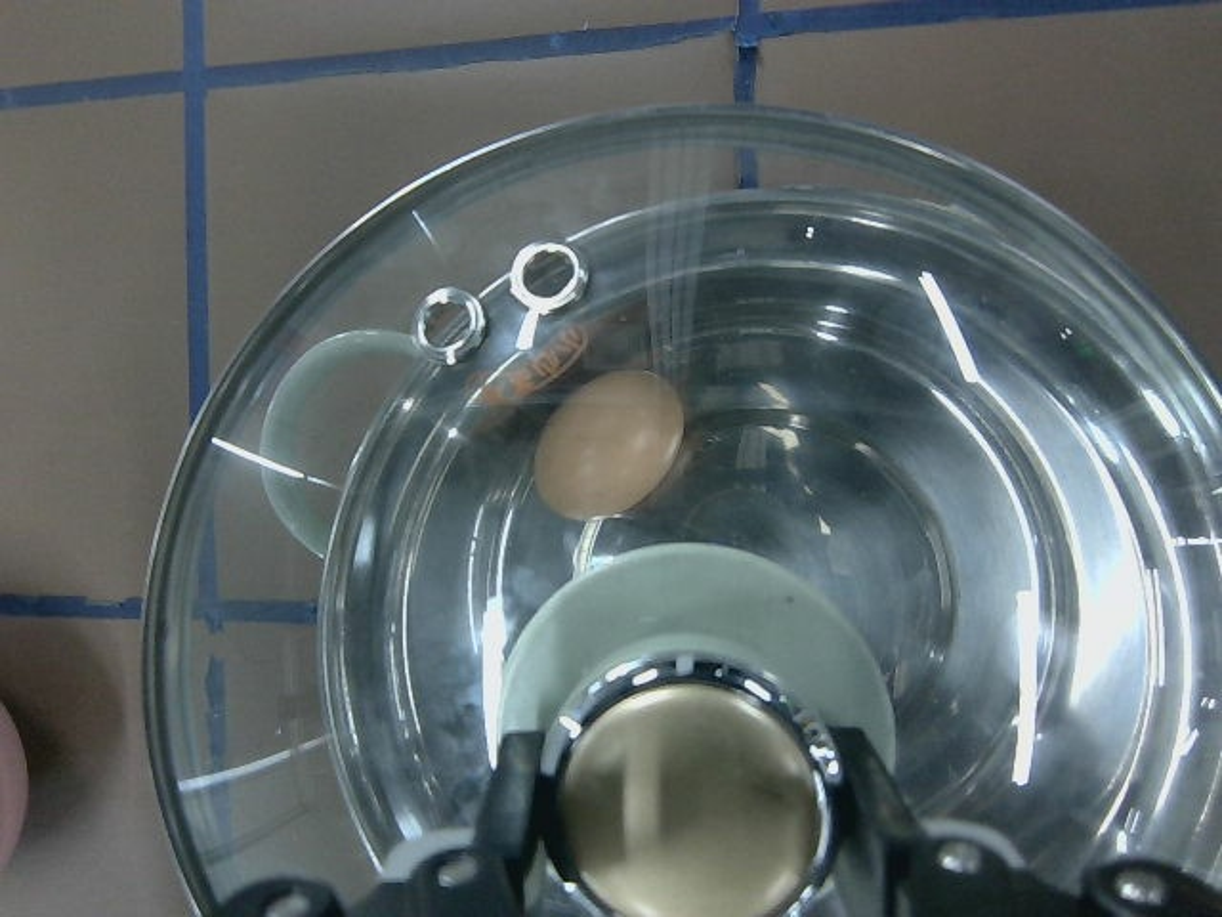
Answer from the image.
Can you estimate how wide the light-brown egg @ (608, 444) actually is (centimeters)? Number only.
5.2
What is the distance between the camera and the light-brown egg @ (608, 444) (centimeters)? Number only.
26.6
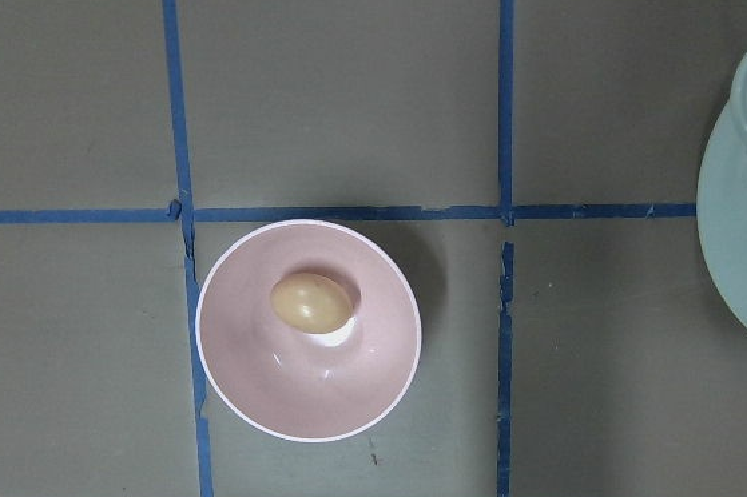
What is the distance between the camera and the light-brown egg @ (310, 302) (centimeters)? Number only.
44.1
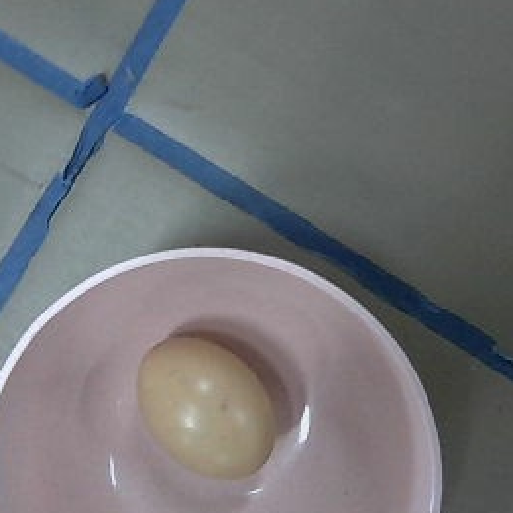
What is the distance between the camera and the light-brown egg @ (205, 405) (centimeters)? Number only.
32.5
